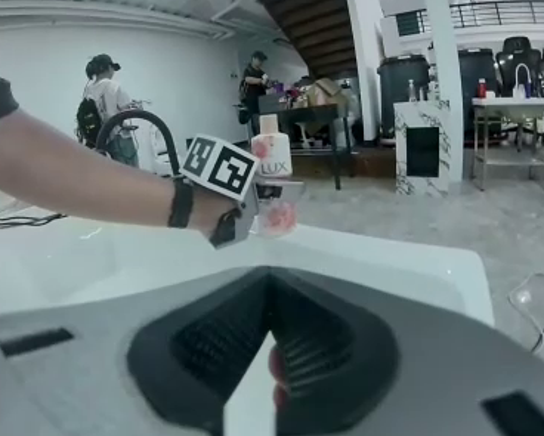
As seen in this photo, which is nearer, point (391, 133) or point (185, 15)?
point (391, 133)

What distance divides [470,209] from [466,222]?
9.00 inches

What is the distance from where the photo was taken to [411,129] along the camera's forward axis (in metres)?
1.573

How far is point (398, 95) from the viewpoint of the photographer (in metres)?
1.995

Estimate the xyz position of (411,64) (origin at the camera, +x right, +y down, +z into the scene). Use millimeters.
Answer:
(1524, -1566, 1754)

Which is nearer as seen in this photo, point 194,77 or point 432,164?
point 432,164

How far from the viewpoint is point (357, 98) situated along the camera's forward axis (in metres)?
2.641

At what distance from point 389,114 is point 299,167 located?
4.304 feet

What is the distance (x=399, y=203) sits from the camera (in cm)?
173.2

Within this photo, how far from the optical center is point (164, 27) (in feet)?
7.975

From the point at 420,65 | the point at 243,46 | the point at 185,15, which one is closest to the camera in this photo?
the point at 420,65

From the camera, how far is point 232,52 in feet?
11.966

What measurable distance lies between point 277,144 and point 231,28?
4.195 metres

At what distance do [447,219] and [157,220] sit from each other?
175.7 cm

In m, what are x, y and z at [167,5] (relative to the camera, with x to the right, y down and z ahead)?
(-1.668, -3.083, 2.216)

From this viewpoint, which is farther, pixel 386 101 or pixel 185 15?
pixel 185 15

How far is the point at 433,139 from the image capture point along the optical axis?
1.497m

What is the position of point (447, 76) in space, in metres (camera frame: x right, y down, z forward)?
(1.658, -1.223, 1.451)

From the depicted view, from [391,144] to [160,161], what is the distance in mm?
3091

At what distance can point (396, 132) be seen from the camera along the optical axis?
65.50 inches

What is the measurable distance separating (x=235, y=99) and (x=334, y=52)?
217.8 cm

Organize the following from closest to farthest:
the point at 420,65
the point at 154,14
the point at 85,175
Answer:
the point at 85,175, the point at 420,65, the point at 154,14

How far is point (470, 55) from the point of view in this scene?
4.532 ft
